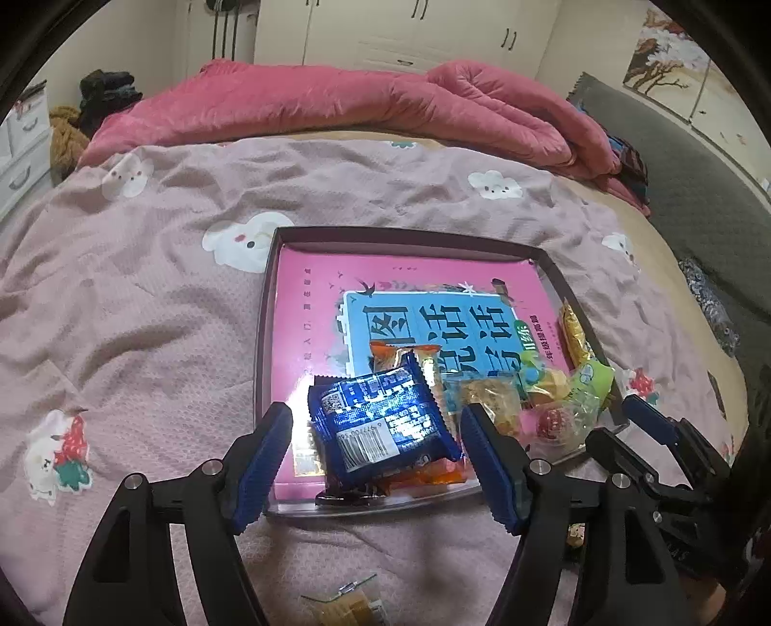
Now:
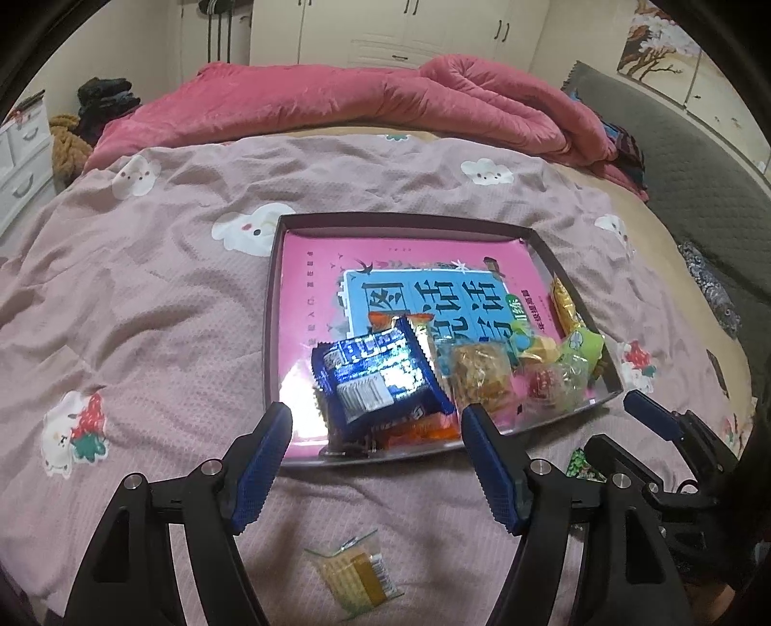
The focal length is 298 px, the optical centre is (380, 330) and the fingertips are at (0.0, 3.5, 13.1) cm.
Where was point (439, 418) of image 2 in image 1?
[445, 463]
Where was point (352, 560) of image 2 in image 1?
[351, 607]
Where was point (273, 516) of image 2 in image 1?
[268, 561]
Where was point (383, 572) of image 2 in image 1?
[382, 617]
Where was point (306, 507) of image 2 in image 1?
[302, 553]
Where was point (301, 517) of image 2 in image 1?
[297, 563]
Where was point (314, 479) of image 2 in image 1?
[310, 527]
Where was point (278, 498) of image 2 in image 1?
[273, 543]
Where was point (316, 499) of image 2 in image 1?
[312, 545]
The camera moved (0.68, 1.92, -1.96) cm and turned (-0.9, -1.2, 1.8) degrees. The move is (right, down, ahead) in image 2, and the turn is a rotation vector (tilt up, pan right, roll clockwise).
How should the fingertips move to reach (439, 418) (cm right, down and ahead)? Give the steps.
In image 1: (445, 463)
Lens distortion: too large to triangulate
Depth ≈ 18.4 cm
Right of the camera ≈ 3.9 cm
Down from the camera ≈ 5.7 cm
Offset = (right, down, depth) - fingertips = (3.9, 5.7, 18.4) - (0.0, 3.5, 13.1) = (3.9, 2.2, 5.3) cm
Would closing now pinch that exact spot? no
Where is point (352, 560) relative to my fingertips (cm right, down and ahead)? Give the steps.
In image 1: (351, 607)
Lens distortion: too large to triangulate
Depth ≈ 13.0 cm
Right of the camera ≈ -1.5 cm
Down from the camera ≈ 12.9 cm
Offset = (right, down, depth) - fingertips = (-1.5, 12.9, 13.0) - (0.0, 3.5, 13.1) = (-1.5, 9.4, -0.1) cm
Would closing now pinch that exact spot? no
